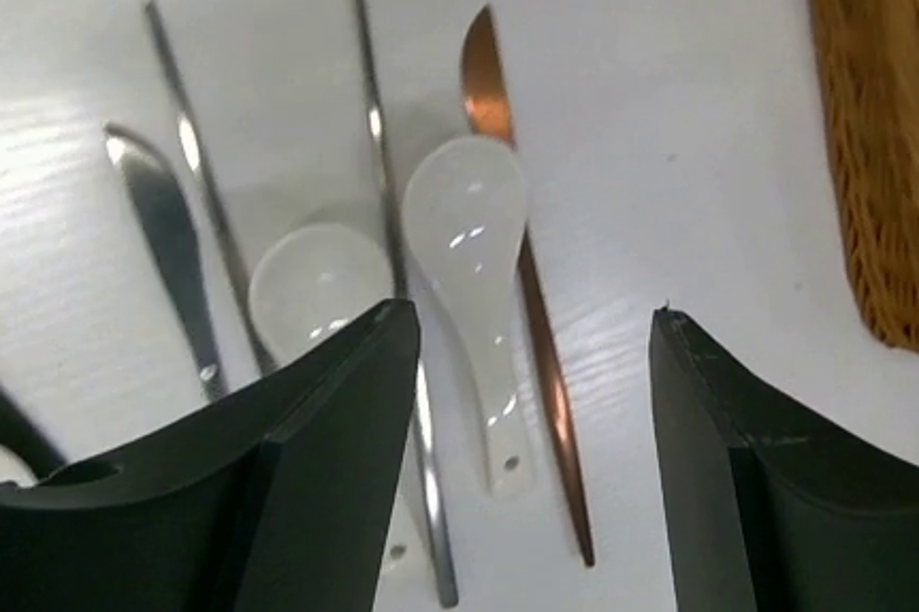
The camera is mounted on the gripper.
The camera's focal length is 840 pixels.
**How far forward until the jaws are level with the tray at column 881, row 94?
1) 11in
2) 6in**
2) 6in

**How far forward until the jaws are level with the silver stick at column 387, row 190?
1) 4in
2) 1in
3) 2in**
1) 4in

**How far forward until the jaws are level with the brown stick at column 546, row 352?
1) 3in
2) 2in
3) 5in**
1) 3in

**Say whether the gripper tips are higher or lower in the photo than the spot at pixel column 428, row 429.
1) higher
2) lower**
1) higher

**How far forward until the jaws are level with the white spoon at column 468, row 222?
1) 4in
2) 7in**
1) 4in

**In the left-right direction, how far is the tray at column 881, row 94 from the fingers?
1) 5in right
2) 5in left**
1) 5in right

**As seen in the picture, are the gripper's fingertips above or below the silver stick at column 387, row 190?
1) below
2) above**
1) below

